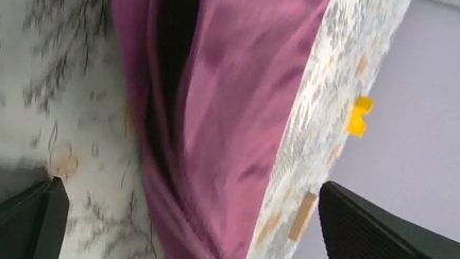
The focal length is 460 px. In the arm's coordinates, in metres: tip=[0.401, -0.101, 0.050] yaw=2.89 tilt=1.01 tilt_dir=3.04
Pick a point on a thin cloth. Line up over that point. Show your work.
Thin cloth: at (217, 15)
Going straight down, the gripper lands at: (99, 141)
Gap right in the image ≈ 0.060 m
Gap up in the image ≈ 0.026 m
Image right, in the arm's axes = (cos(yaw), sin(yaw)) = (cos(2.89), sin(2.89)) = (-0.969, 0.249)
Image up, in the arm's axes = (-sin(yaw), cos(yaw)) = (-0.249, -0.969)
Move = gap right * image right + gap up * image up = 0.060 * (-0.969, 0.249) + 0.026 * (-0.249, -0.969) = (-0.065, -0.010) m
New position = tip + move = (0.401, -0.101) + (-0.065, -0.010) = (0.336, -0.111) m
Distance to move = sqrt((-0.065)^2 + (-0.010)^2) = 0.066 m
Lined up before moving (within 0.02 m)? 0.066 >= 0.02, so no
